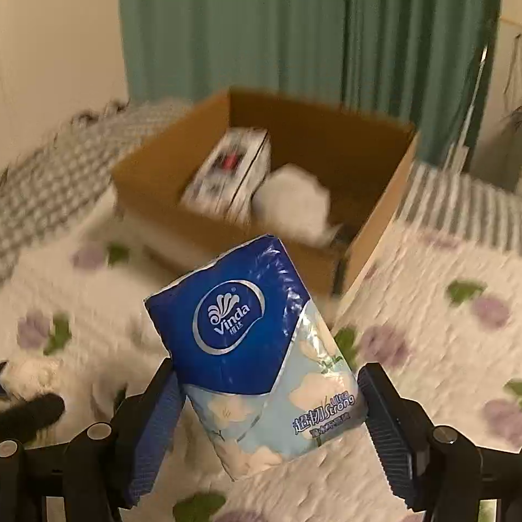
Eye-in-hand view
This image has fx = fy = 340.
<question>The blue tissue pack is the goal; which way does the cardboard box seen at column 359, row 156 move relative to the camera: farther or closer? Format: JSON</question>
<answer>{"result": "closer"}</answer>
<question>On the screen, to get to the blue tissue pack, which vertical direction does the cardboard box seen at column 359, row 156 need to take? Format: JSON</question>
<answer>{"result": "down"}</answer>
<question>Which horizontal direction in the frame leads the blue tissue pack to the cardboard box seen at column 359, row 156? Format: JSON</question>
<answer>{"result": "right"}</answer>
<question>Is the blue tissue pack narrow enough to fit in the gripper, which opens to 4 cm? Format: JSON</question>
<answer>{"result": false}</answer>
